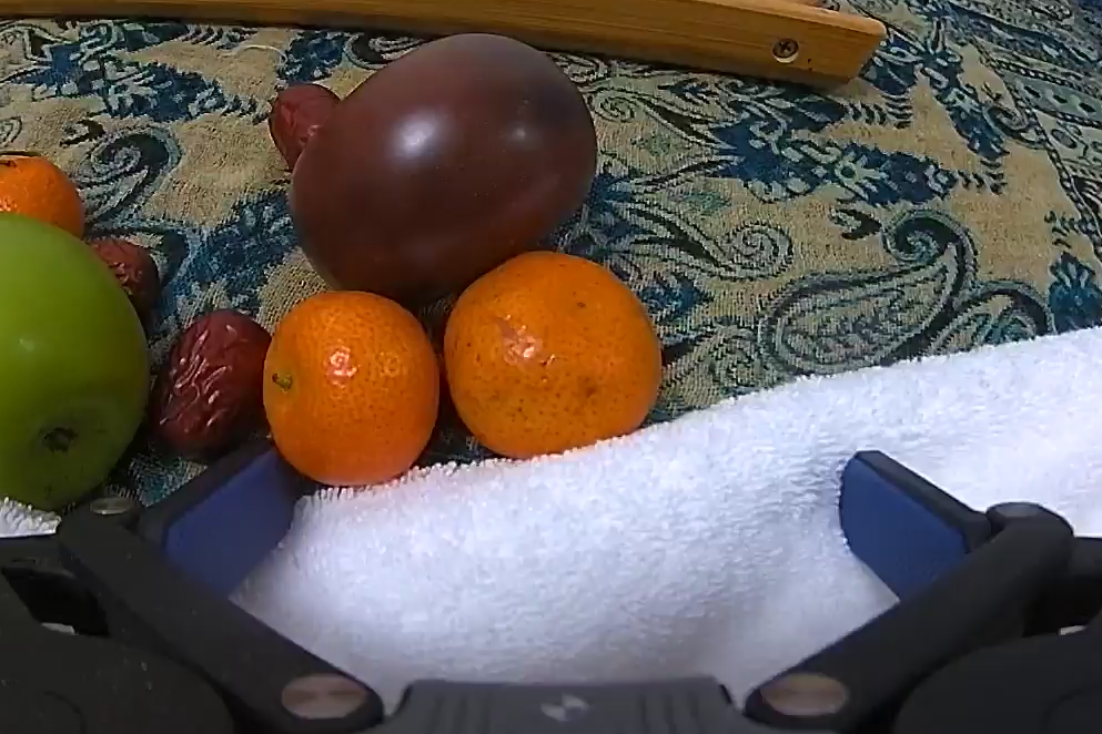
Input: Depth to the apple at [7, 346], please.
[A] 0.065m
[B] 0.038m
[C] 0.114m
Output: [C]
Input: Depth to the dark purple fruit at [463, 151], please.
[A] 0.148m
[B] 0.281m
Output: [A]
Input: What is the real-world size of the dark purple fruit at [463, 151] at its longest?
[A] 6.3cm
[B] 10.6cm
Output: [A]
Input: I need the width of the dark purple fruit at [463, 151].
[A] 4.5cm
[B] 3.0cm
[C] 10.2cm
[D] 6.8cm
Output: [A]
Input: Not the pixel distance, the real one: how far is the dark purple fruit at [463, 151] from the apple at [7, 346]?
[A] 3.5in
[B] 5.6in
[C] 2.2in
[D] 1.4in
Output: [A]
